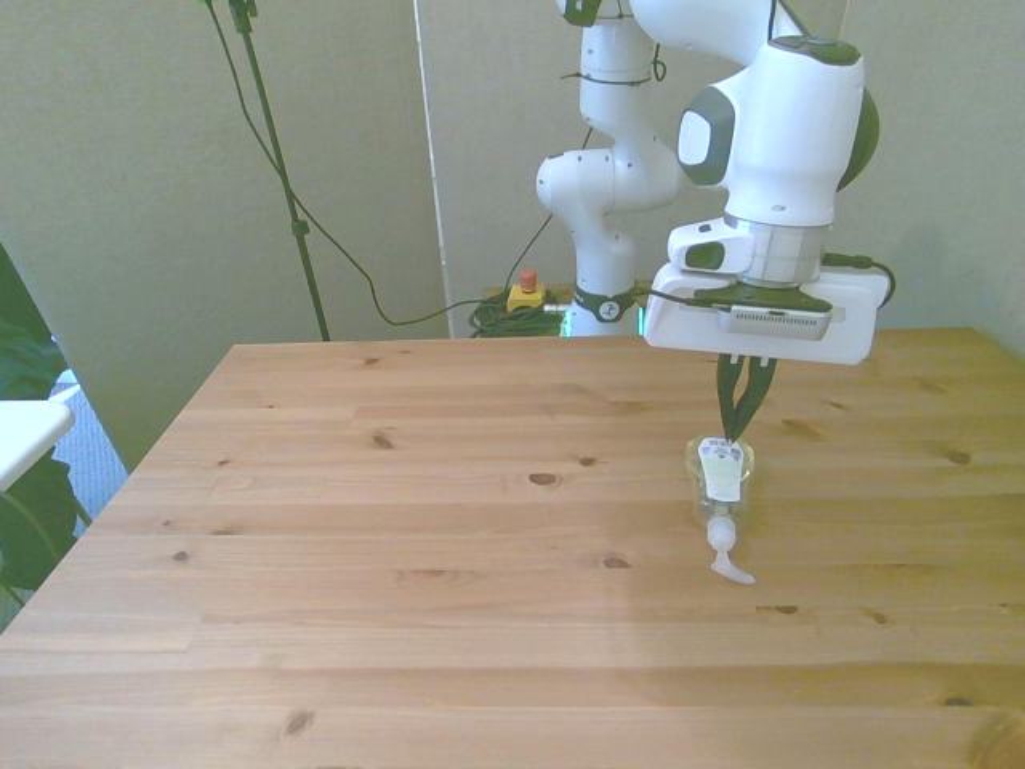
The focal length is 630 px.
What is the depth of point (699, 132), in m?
0.548
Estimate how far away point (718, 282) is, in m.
0.542
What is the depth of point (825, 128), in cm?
46.5
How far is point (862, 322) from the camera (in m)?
0.547
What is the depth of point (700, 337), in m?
0.577
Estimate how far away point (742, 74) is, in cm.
52.3
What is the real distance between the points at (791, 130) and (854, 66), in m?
0.058
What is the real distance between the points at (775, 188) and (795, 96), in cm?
6.5
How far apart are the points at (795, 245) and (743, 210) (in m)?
0.049
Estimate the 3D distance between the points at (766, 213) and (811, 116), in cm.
7.4
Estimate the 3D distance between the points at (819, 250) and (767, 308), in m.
0.065
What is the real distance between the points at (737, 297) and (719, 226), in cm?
6.3
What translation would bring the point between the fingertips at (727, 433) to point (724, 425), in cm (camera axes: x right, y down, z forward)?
-0.8, -0.9, -1.5
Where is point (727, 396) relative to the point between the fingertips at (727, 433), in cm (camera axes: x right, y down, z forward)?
-1.0, -3.7, -2.9
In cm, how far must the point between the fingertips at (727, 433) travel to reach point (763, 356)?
9.2
